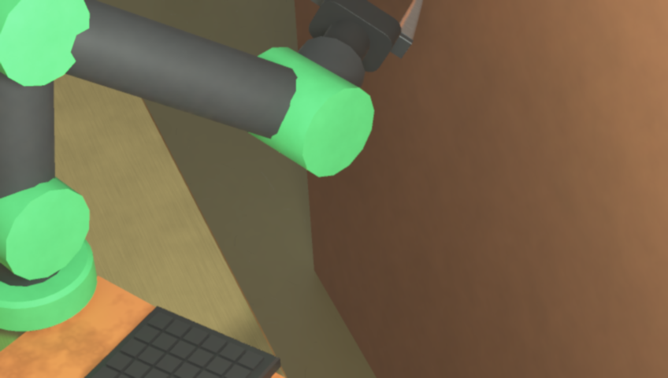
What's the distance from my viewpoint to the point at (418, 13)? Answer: 1.57 metres.
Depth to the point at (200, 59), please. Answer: 1.34 metres.
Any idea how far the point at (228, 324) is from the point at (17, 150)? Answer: 0.24 metres.
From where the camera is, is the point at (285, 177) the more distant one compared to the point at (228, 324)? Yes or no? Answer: Yes.
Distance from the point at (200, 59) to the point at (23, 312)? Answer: 0.27 metres.
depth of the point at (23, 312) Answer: 1.38 metres.
